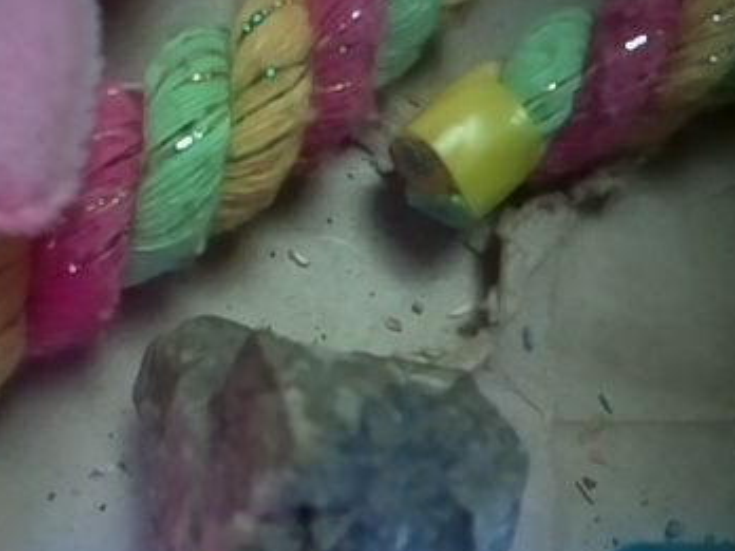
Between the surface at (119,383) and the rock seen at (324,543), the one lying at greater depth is the surface at (119,383).
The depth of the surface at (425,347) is 3 inches.
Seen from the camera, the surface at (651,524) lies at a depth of 3 inches.
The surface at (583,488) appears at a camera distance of 3 inches.
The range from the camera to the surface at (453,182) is 3 inches.
